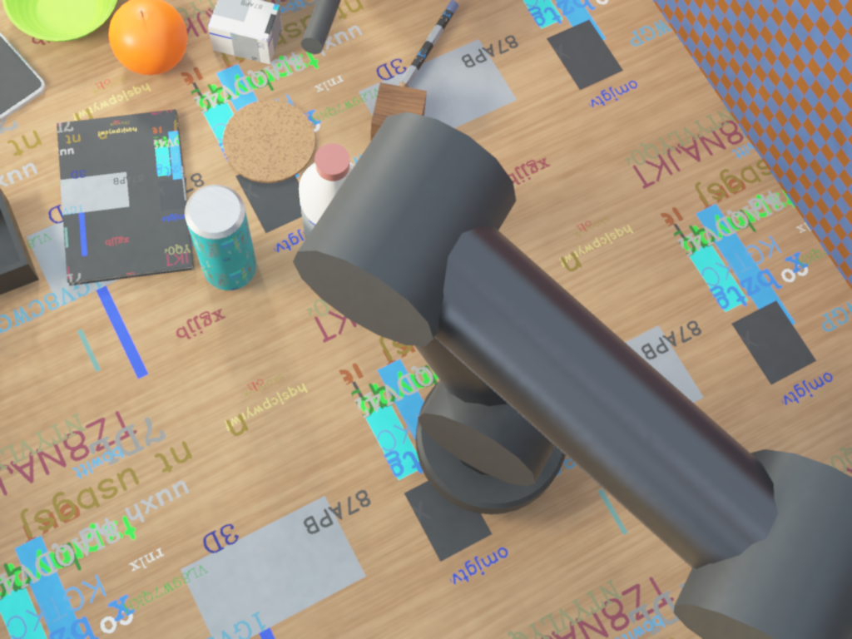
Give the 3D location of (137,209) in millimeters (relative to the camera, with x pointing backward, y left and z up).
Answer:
(-1194, 287, 110)

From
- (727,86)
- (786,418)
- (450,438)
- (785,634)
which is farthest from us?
(727,86)

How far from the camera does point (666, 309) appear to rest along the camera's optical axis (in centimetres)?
119.6

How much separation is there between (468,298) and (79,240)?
0.557 m

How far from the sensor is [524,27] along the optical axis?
1301mm

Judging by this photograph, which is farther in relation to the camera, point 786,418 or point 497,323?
point 786,418

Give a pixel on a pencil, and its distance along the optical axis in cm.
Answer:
(428, 44), 127.6 cm

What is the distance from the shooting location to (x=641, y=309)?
3.920ft

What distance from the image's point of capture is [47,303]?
3.825 feet

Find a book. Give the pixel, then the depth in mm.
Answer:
(123,197), 1198 mm

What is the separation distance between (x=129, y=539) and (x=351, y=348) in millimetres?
273

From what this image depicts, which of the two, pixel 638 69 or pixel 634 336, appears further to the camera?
pixel 638 69

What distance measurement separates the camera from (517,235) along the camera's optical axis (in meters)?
1.216

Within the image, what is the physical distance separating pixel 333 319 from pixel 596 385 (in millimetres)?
463

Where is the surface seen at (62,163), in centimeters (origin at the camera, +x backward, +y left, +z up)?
(-120.8, 36.6, 15.7)

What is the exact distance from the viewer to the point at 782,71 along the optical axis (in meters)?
1.155

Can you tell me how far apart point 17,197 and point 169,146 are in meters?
0.160

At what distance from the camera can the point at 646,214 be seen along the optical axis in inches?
48.47

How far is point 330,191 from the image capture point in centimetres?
104.5
